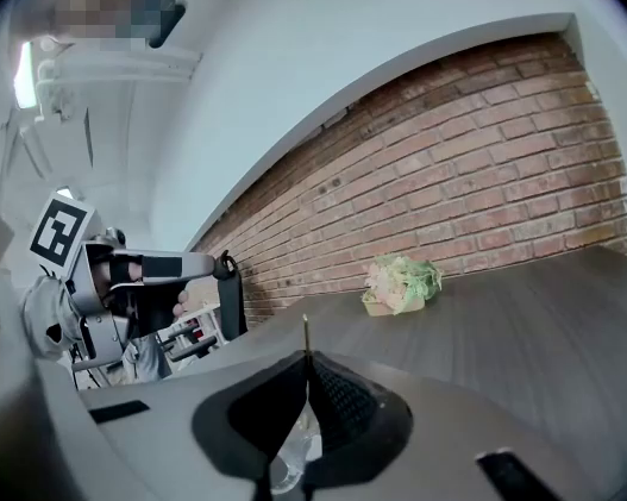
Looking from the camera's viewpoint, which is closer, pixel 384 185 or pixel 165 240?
pixel 384 185

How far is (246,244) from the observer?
1.15 meters

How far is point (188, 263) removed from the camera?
0.16m

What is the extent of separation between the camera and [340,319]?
50.2 cm

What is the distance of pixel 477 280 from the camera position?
15.64 inches

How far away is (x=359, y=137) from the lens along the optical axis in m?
0.59

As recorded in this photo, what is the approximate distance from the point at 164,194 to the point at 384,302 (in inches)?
107.70

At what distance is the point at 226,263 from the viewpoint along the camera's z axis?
3.486ft

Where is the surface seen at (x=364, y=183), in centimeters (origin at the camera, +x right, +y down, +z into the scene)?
(18.5, -24.3, 62.4)

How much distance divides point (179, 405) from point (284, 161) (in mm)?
963

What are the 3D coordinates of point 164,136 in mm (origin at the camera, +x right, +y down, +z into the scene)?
(-1848, -1467, 1672)

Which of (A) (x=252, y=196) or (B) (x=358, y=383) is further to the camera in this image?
(A) (x=252, y=196)

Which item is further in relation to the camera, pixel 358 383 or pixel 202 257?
pixel 202 257

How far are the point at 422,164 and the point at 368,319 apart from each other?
50.2 centimetres

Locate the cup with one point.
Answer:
(288, 462)

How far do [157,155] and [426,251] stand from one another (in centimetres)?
339.9

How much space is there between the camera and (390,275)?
0.44 m

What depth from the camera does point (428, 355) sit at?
240 mm
